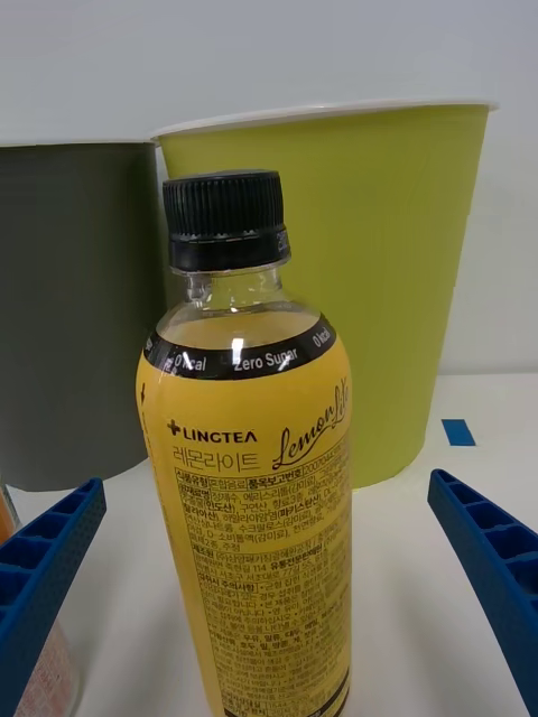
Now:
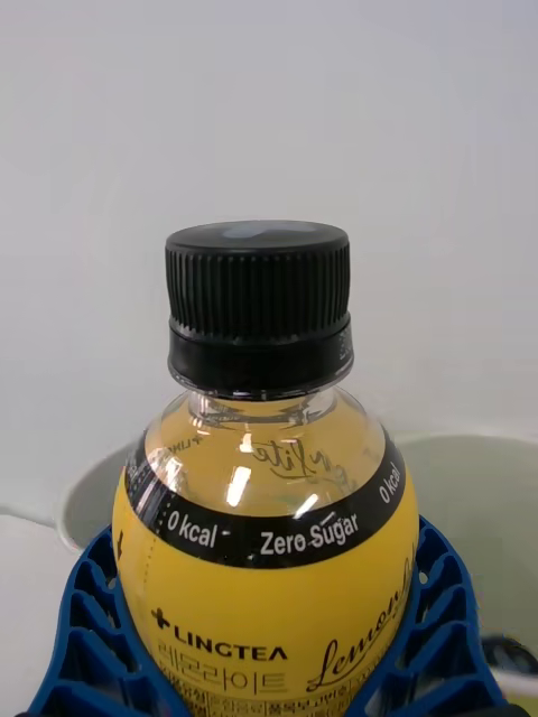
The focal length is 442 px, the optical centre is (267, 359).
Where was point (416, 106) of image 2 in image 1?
out of view
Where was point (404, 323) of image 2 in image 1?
out of view
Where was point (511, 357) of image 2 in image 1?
[332, 26]
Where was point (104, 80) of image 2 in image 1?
out of view
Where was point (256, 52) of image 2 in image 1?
out of view
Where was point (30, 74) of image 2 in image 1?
out of view
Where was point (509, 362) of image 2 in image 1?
[330, 31]
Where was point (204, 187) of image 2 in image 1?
out of view
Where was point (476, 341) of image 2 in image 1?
[301, 8]
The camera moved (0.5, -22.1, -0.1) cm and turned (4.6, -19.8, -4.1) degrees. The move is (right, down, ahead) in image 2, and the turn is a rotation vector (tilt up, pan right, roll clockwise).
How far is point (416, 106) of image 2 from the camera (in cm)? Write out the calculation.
Match in image 1: out of view, so can't triangulate
Depth by eye ≈ 30.1 cm
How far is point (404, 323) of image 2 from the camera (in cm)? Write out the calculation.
Match in image 1: out of view, so can't triangulate
Depth by eye ≈ 34.0 cm
